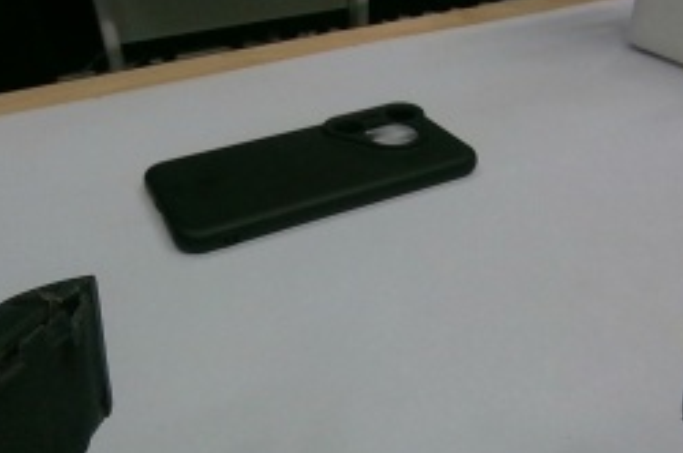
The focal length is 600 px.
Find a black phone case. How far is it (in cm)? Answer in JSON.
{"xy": [233, 192], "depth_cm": 28.8}
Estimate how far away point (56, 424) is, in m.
0.075
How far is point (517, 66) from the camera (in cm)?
43.4
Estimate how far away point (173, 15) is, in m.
1.635
